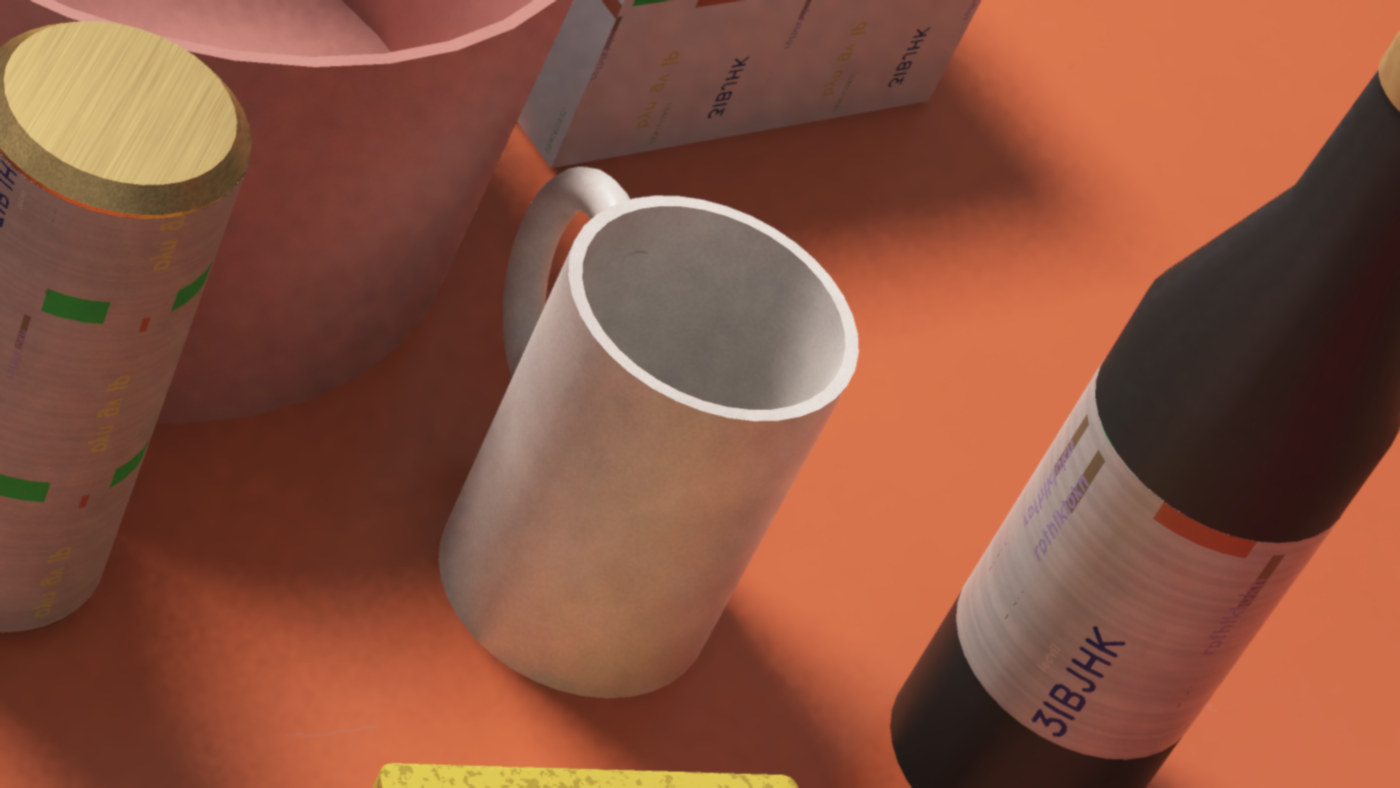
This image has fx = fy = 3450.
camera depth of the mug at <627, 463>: 72.9 cm
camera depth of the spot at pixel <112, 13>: 87.7 cm
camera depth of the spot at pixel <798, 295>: 76.4 cm
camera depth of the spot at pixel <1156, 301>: 71.5 cm
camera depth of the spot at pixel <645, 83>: 89.4 cm
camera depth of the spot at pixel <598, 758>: 76.8 cm
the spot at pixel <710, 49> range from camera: 89.8 cm
